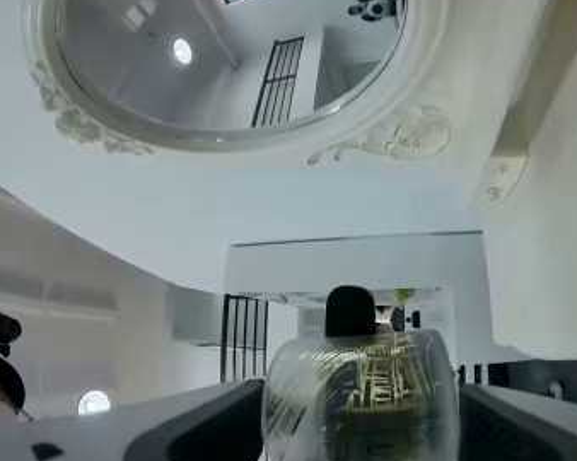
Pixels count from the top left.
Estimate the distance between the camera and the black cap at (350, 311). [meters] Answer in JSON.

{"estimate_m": 0.125}

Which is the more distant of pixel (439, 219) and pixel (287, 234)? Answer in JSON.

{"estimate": "pixel (287, 234)"}

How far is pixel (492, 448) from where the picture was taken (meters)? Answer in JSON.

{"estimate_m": 0.052}

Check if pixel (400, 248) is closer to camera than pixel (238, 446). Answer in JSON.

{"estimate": false}

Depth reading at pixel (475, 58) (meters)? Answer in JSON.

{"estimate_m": 0.262}

